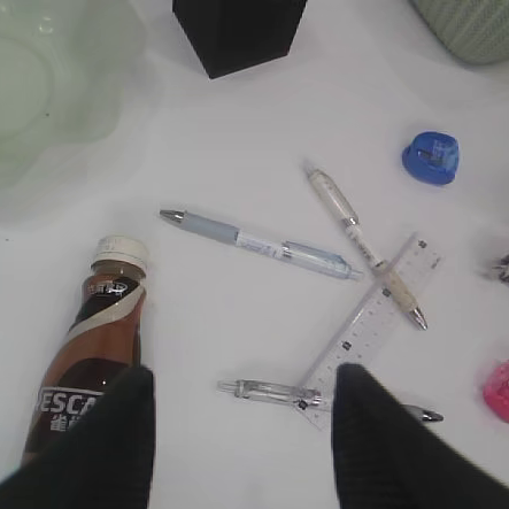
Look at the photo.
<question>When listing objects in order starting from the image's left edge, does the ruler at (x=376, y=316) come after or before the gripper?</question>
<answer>after</answer>
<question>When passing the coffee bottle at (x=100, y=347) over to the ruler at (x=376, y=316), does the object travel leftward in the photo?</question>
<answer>no</answer>
